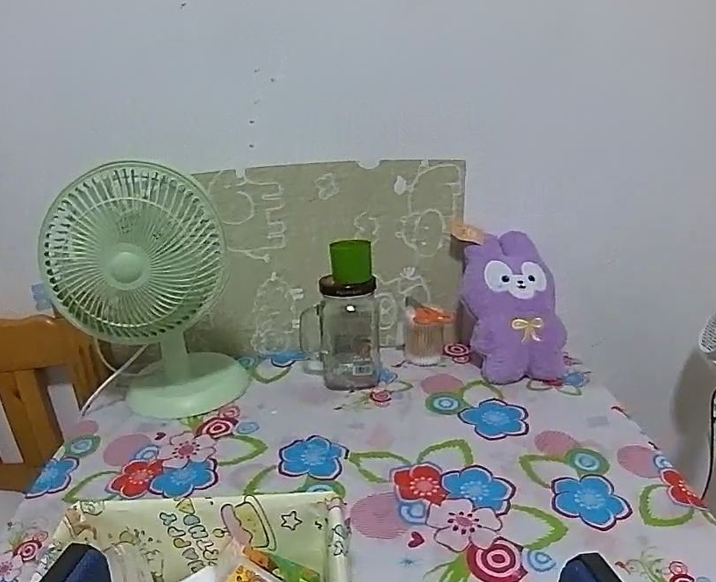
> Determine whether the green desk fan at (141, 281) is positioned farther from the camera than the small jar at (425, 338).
nope
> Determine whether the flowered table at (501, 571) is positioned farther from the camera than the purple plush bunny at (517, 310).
nope
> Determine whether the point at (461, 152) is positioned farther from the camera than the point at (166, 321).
yep
